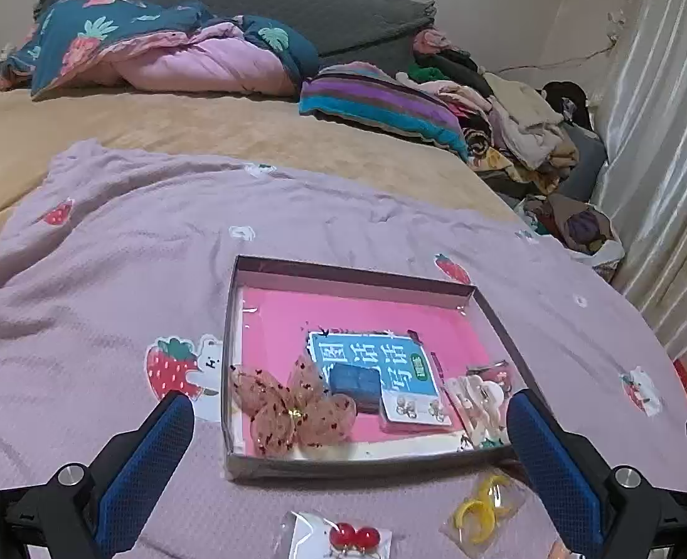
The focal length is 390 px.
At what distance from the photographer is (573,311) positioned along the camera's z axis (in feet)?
1.879

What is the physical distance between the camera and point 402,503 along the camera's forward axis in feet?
0.840

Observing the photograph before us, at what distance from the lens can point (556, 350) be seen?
469 mm

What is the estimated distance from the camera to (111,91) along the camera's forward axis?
95.2 cm

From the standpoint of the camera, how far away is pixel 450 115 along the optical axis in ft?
4.143

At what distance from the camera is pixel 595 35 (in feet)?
5.164

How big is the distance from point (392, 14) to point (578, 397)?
2.048 m

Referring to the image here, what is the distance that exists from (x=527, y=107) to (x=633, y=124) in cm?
58.3

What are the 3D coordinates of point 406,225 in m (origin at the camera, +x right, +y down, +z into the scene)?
(0.106, -0.092, 0.644)

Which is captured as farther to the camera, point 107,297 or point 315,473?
point 107,297

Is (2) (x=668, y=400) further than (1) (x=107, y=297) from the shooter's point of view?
Yes

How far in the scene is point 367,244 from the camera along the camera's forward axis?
549mm

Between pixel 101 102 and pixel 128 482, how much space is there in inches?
45.80

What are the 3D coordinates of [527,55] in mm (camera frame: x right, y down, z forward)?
(1207, -1485, 2028)

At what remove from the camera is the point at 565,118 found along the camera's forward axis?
1.788 m

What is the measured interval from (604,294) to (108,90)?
147.2cm

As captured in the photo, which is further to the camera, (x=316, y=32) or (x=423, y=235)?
(x=316, y=32)
